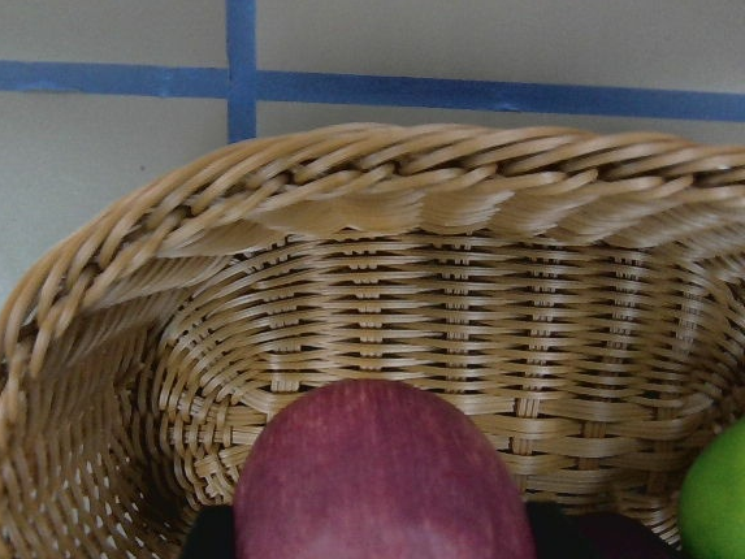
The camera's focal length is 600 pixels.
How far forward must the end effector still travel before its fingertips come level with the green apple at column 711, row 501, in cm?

About 5.6cm along the axis.

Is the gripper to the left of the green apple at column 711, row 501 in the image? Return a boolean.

true

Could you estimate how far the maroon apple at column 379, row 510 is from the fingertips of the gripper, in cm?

4.0cm.

